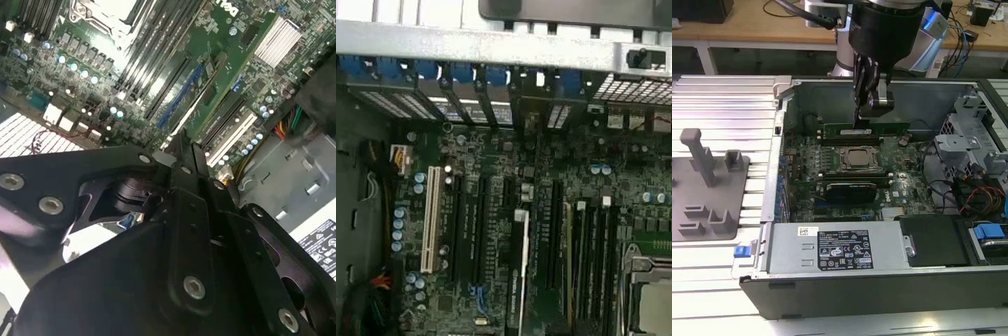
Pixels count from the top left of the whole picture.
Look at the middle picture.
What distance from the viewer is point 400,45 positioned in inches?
8.18

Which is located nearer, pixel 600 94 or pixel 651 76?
pixel 651 76

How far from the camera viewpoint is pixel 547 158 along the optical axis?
1.157 feet

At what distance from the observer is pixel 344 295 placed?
0.947ft

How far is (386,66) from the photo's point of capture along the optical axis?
0.24 m

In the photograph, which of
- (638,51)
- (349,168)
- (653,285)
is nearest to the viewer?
(638,51)

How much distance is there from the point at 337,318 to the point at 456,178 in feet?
0.44

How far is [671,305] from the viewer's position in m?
0.33

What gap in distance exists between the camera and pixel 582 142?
0.35m

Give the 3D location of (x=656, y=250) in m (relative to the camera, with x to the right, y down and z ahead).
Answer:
(0.130, 0.070, 0.340)

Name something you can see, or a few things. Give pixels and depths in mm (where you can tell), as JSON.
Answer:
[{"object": "CPU socket", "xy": [663, 308], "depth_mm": 329}, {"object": "case wall", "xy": [524, 34]}]

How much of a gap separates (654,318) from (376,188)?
246 millimetres

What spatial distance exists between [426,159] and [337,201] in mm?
99

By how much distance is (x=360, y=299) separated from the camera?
0.940ft

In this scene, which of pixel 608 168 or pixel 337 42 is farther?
pixel 608 168

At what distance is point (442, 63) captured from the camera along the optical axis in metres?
0.24

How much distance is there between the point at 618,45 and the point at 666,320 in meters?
0.24

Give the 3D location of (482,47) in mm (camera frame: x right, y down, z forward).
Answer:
(-10, -59, 206)
